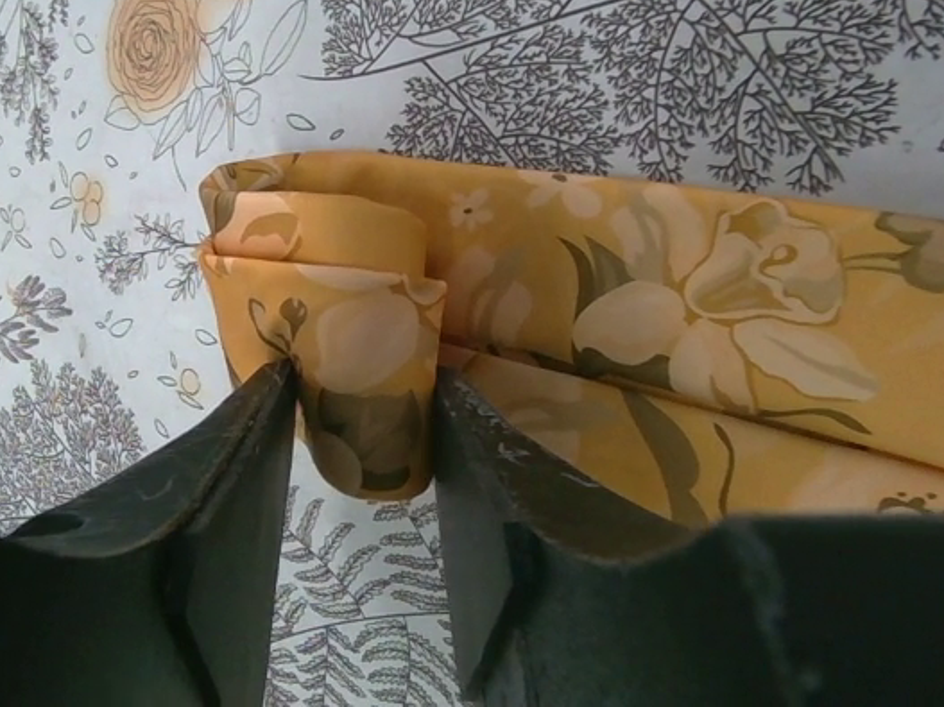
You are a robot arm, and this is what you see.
1. How far must the arm move sideways so the gripper is aligned with the floral cloth at pixel (810, 22)? Reply in plain English.
Roughly 2.8 in to the right.
2. What is the remaining forward travel for the fingers to reach the floral cloth at pixel (810, 22)? Reply in plain English.
Around 1.0 in to go.
